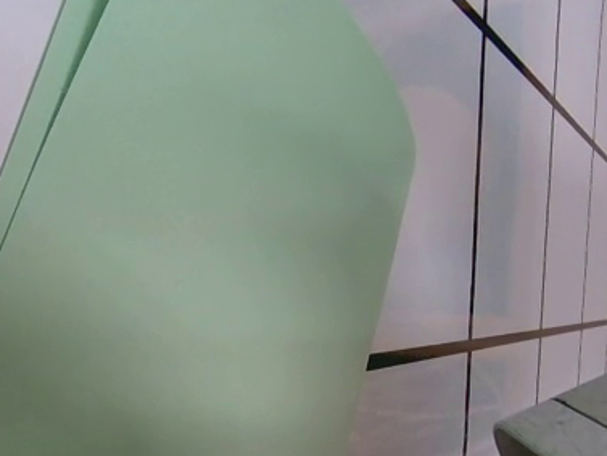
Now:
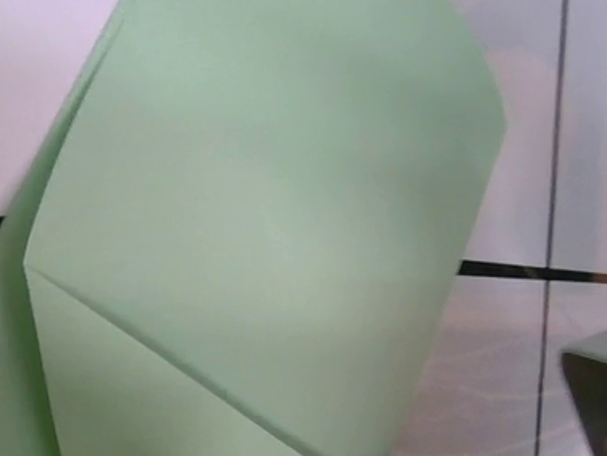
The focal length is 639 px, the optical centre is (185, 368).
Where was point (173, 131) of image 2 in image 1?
[89, 287]
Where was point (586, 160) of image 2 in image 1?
[504, 227]
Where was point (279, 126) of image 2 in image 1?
[204, 258]
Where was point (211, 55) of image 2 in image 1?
[130, 198]
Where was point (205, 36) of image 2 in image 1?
[123, 180]
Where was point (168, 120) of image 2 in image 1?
[83, 277]
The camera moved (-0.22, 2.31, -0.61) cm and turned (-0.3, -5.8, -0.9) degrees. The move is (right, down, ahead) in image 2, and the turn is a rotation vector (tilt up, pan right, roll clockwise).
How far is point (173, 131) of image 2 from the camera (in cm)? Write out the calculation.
In image 1: (89, 287)
Lens distortion: small
Without the rotation = (89, 287) rotated by (0.3, 5.8, 0.9) degrees = (156, 283)
Shift in y = 283 - 131 = 152 px
Pixels from centre = 283 - 368 = -85 px
Depth = (focal length * move down - pixels from centre * move ahead) / shift = (639 * 2.31 - (-85) * (-0.61)) / 152 = (1476.09 - 51.85) / 152 = 1424.24 / 152 = 9.4 cm
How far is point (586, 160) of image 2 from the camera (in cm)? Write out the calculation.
In image 1: (504, 227)
Lens distortion: small
Without the rotation = (504, 227) rotated by (0.3, 5.8, 0.9) degrees = (592, 221)
Shift in y = 221 - 160 = 61 px
Pixels from centre = 221 - 368 = -147 px
Depth = (focal length * move down - pixels from centre * move ahead) / shift = (639 * 2.31 - (-147) * (-0.61)) / 61 = (1476.09 - 89.67) / 61 = 1386.42 / 61 = 22.7 cm
